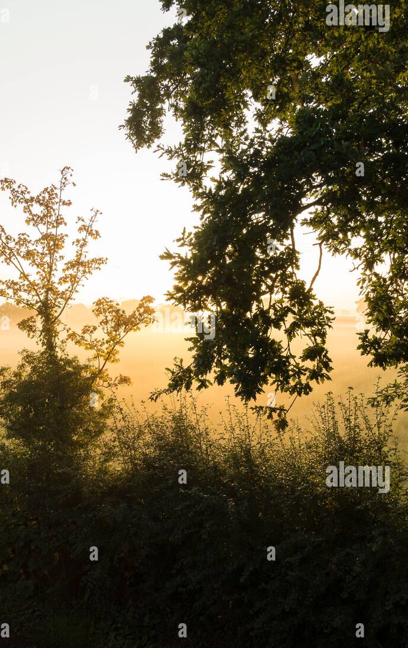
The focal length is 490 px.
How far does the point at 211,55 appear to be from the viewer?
10340mm

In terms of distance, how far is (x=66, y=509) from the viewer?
974cm

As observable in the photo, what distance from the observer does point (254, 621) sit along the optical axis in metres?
7.29

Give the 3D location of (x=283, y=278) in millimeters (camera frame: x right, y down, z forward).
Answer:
(1428, -814, 8956)

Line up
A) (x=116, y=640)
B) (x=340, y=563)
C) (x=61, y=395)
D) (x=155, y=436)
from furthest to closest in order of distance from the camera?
(x=61, y=395) > (x=155, y=436) > (x=116, y=640) > (x=340, y=563)

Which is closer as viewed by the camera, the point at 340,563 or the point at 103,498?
the point at 340,563

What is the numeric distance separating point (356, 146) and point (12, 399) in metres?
9.54

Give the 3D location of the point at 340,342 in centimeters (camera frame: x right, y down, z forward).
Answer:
(1250, 171, 4535)

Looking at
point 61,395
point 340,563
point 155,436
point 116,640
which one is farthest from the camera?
point 61,395

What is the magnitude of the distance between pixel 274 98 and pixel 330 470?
8.61 m

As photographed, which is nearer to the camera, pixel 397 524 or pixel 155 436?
pixel 397 524

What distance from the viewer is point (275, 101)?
11.9 m

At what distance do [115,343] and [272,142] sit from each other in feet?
24.7

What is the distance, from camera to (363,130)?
7638 mm

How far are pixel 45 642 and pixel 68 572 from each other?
1424mm

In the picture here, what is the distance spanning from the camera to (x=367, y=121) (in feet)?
25.7

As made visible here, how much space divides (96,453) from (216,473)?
354 cm

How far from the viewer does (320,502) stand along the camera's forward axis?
7.81 metres

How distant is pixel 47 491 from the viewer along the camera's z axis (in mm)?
10250

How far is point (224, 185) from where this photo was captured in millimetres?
8647

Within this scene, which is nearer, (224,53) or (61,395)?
(224,53)

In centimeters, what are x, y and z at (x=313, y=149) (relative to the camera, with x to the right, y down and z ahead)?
(166, -266, 772)

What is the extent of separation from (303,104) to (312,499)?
8719 mm
